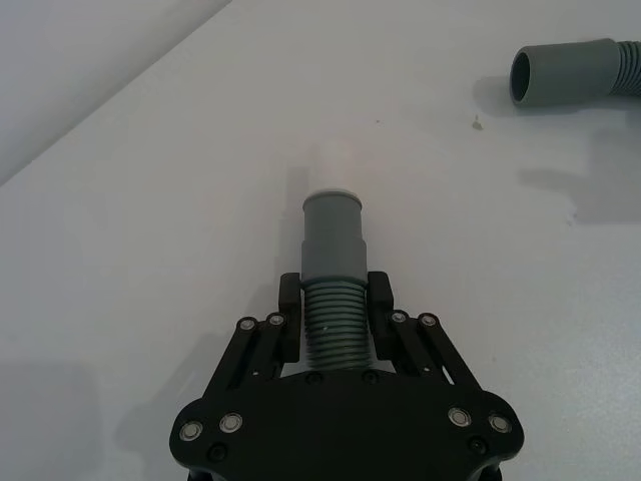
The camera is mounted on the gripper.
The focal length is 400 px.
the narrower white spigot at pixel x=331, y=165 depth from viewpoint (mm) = 178
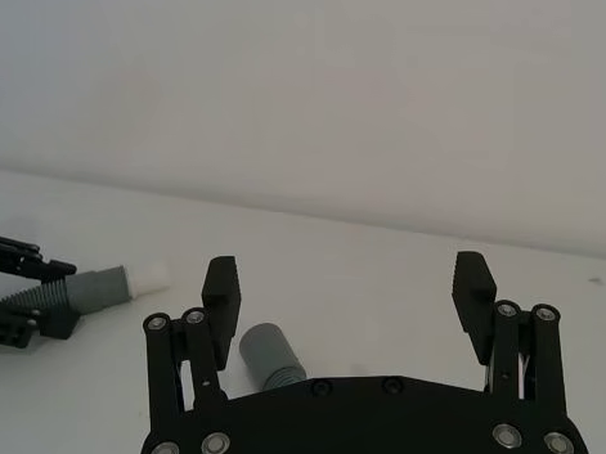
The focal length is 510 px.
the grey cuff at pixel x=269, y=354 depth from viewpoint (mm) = 275
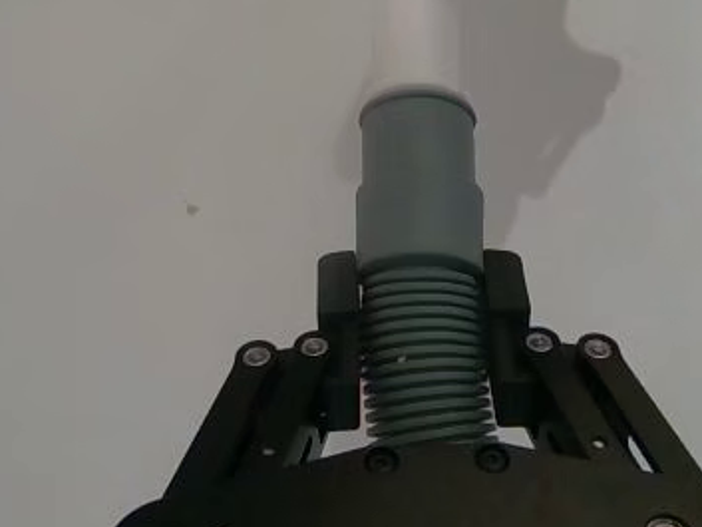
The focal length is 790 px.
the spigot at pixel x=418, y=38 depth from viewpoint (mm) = 173
